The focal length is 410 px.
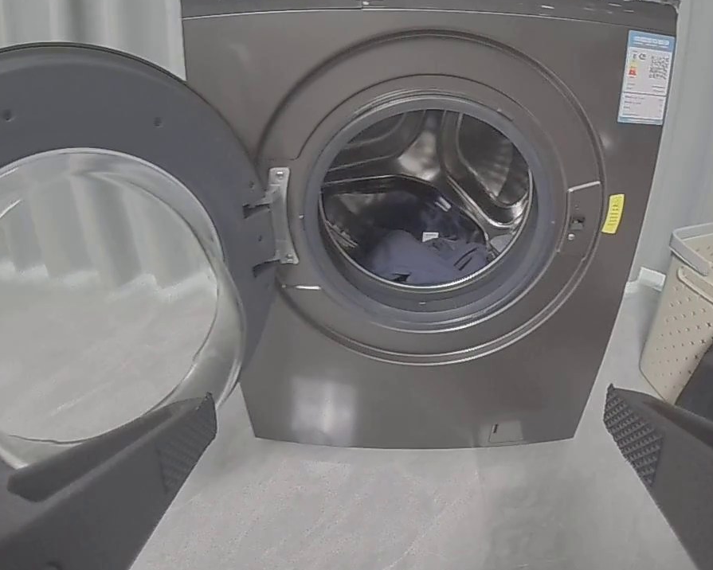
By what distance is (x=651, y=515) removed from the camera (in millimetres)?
571

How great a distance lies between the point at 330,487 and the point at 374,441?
4.36 inches

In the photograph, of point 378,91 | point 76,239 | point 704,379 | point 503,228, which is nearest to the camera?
point 76,239

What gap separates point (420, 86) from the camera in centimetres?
41.7

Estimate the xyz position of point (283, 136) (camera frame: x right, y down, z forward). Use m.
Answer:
(-0.090, -0.173, 0.467)

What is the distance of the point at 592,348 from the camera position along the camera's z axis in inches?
23.17

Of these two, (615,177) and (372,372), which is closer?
(615,177)

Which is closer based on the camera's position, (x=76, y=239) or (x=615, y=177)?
(x=76, y=239)

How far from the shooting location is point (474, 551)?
58.9 cm

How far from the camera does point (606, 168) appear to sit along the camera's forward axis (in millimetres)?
435

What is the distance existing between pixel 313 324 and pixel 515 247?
1.017 feet

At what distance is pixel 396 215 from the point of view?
839 millimetres

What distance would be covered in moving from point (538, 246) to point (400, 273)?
0.746 ft

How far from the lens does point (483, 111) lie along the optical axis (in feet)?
1.377

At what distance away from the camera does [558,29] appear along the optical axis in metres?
0.353

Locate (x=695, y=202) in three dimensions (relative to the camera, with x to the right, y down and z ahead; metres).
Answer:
(0.984, -0.196, 0.955)

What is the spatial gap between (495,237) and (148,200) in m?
0.644

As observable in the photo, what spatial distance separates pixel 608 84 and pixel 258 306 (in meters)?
0.492

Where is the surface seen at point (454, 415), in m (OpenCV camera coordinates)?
(0.158, 0.221, 0.682)

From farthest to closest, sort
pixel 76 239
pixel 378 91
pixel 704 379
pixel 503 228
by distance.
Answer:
pixel 503 228 → pixel 704 379 → pixel 378 91 → pixel 76 239

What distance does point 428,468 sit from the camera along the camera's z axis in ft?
2.381

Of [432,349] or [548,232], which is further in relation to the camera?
[432,349]

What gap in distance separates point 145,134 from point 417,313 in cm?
40.8
